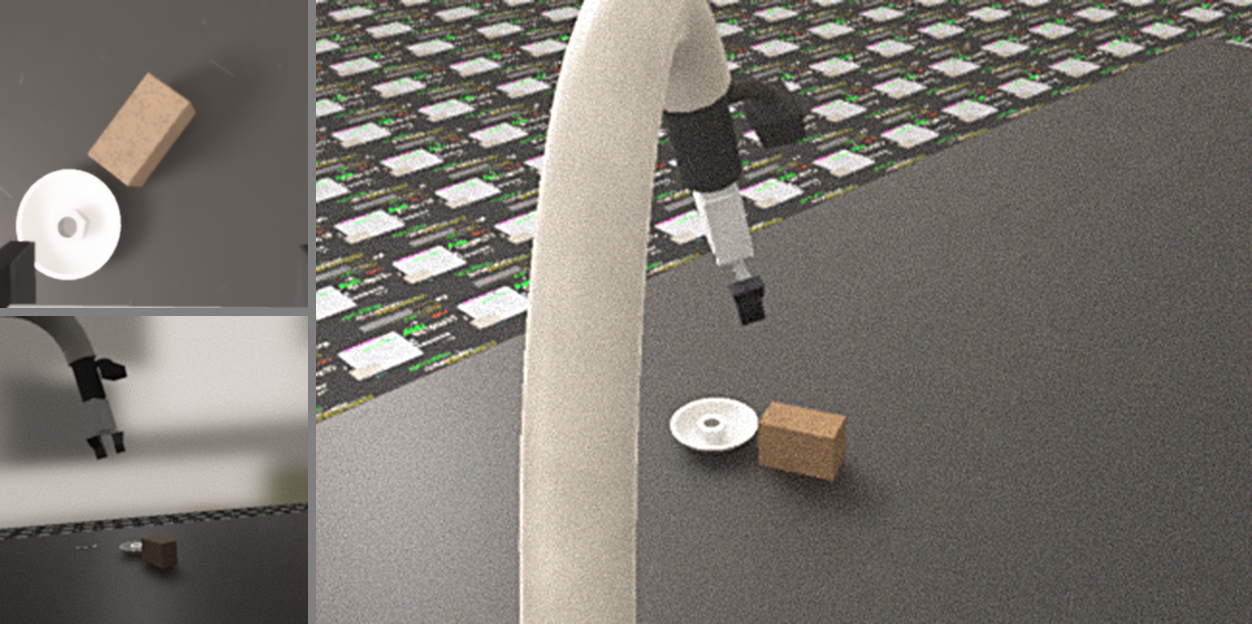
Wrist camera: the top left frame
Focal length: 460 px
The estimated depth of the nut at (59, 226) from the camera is 14.4 inches.
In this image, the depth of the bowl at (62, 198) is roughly 14.8 inches.
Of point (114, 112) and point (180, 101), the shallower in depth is point (180, 101).
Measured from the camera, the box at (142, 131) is 12.8 inches away.
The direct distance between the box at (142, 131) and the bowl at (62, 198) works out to 3.9 inches.
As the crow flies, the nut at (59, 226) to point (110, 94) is 4.5 inches.
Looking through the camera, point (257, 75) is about 14.2 inches away.
